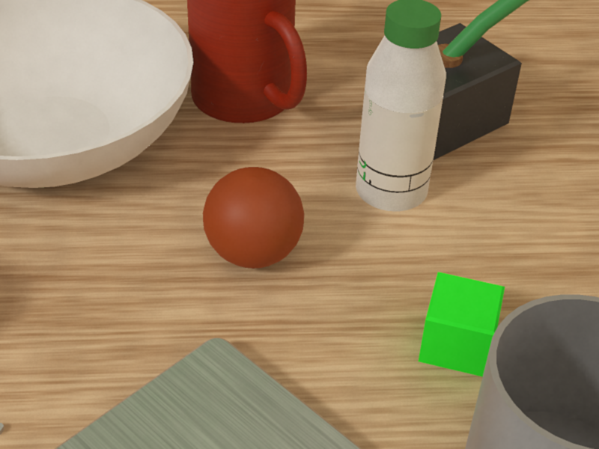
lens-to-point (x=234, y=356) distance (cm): 52.7
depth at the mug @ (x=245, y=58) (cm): 65.5
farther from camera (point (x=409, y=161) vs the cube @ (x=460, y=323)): point (x=409, y=161)
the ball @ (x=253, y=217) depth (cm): 55.1
